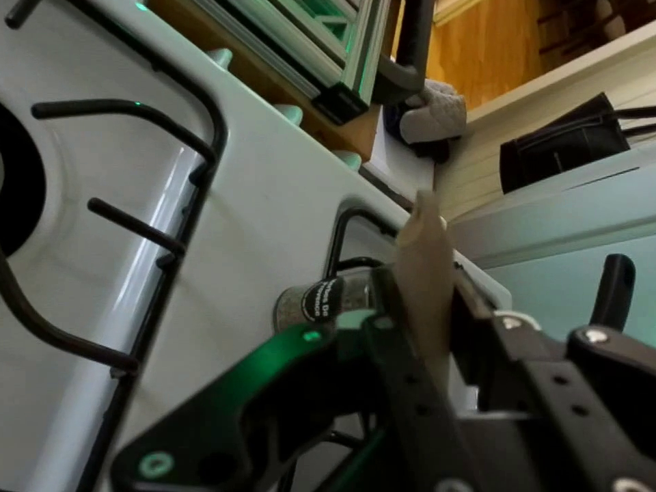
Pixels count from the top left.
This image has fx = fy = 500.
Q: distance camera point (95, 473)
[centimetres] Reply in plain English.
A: The estimated depth of point (95, 473) from the camera is 21.6 centimetres.
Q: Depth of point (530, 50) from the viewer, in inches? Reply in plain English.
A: Looking through the camera, point (530, 50) is about 129.4 inches away.
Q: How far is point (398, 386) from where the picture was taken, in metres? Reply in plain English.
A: In this image, the depth of point (398, 386) is roughly 0.095 metres.
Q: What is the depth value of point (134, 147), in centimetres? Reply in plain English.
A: The camera sees point (134, 147) at a depth of 28.7 centimetres.
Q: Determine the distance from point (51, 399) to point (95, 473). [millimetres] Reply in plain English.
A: Measured point to point, point (51, 399) and point (95, 473) are 41 millimetres apart.
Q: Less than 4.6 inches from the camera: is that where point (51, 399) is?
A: No.
